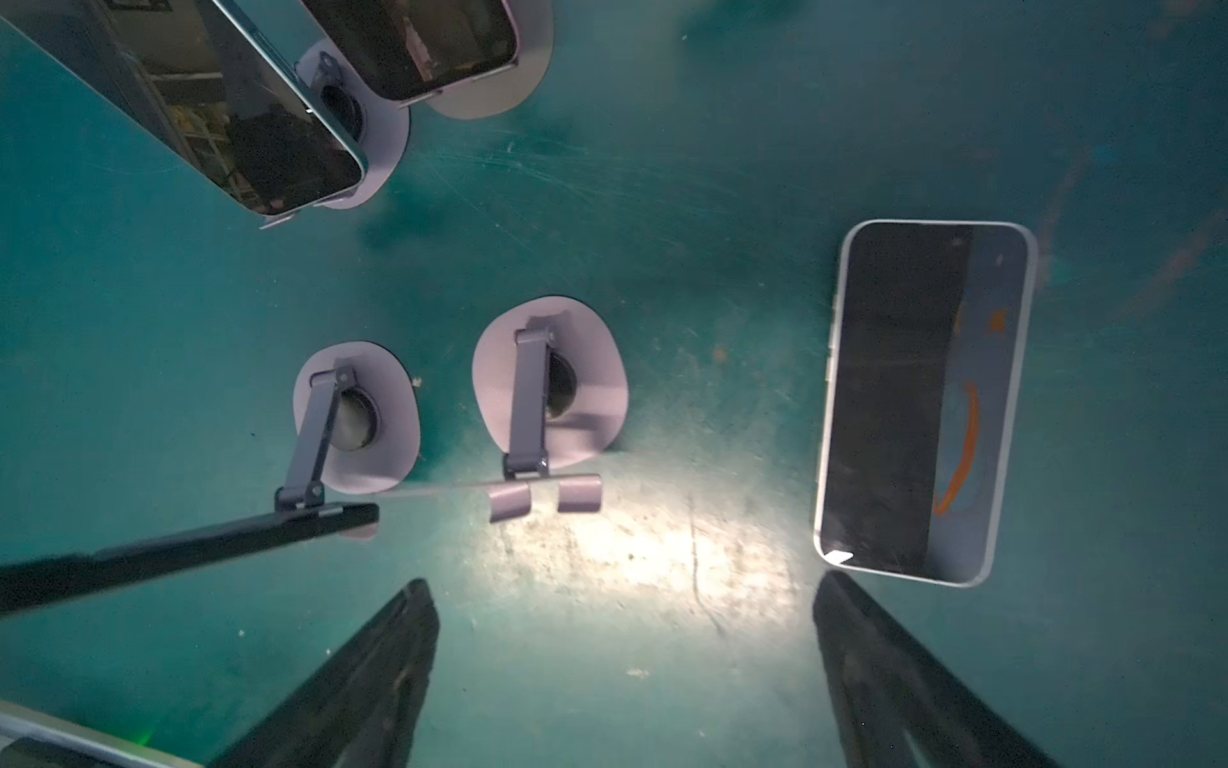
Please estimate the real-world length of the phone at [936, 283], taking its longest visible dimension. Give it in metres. 0.148 m
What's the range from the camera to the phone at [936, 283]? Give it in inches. 7.3 in
